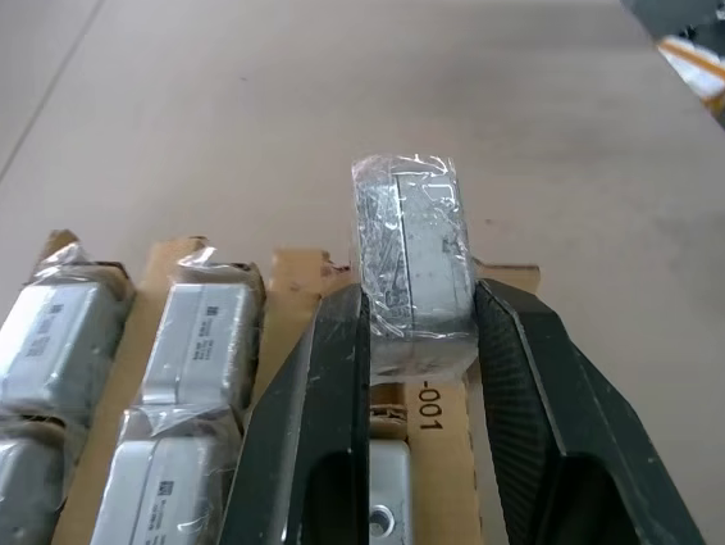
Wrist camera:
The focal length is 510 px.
| depth reading for the spot at (396, 4) (cm) | 33.4 |
| the spot at (163, 381) depth value (cm) | 13.3 |
| camera depth of the spot at (406, 67) (cm) | 29.1 |
| the spot at (41, 369) depth (cm) | 13.6 |
| the spot at (391, 37) vs the spot at (488, 350) nearer | spot at (488, 350) |
| the spot at (31, 181) z distance from camera (cm) | 23.7 |
| spatial distance the spot at (488, 350) to the spot at (31, 181) (cm) | 23.9 |
